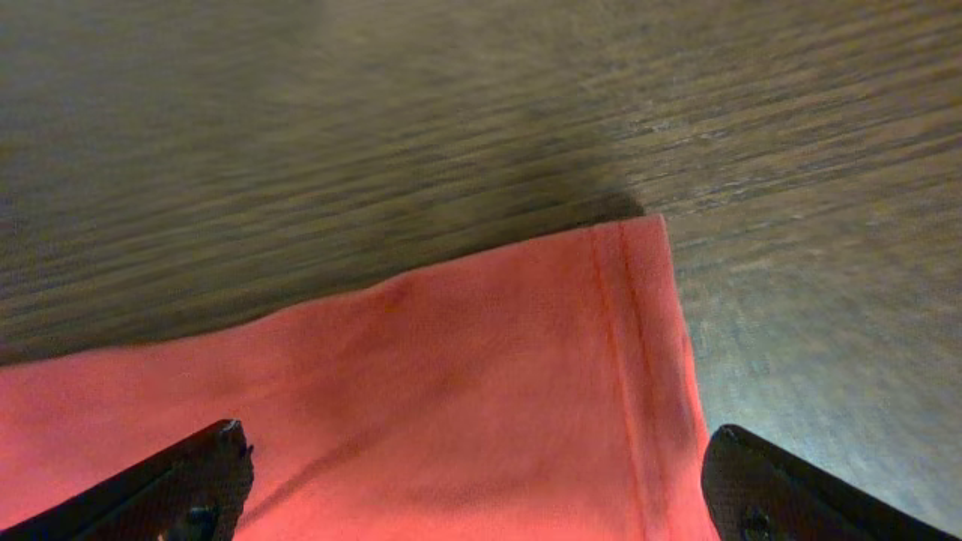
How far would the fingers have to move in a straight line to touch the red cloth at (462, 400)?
2.5 centimetres
